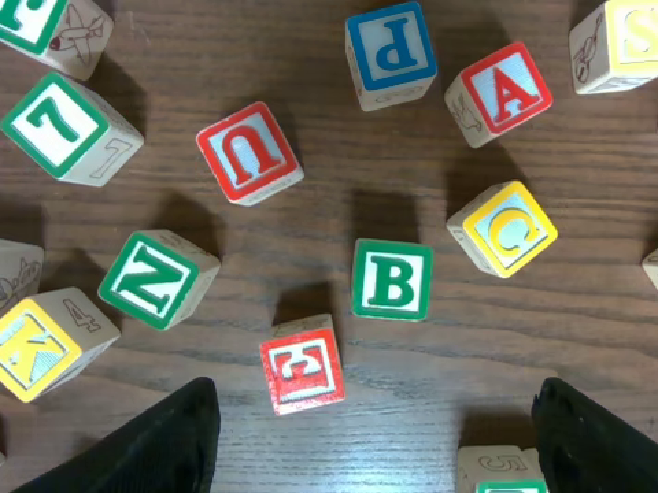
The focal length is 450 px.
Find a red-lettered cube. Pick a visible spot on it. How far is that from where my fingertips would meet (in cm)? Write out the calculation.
Where the fingertips would meet: pixel (368, 404), depth ~ 9.5 cm
Red-lettered cube: pixel (302, 367), depth ~ 17.5 cm
Forward = object depth - fingertip depth = 17.5 - 9.5 = 8.0 cm
Right of the fingertips ~ -2.7 cm
Down from the fingertips ~ 1.4 cm
Straight-line distance = sqrt(forward**2 + right**2 + down**2) = sqrt(8.0**2 + (-2.7)**2 + 1.4**2) = 8.6 cm
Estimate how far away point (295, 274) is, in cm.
20.3
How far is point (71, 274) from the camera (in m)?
0.197
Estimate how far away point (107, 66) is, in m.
0.194
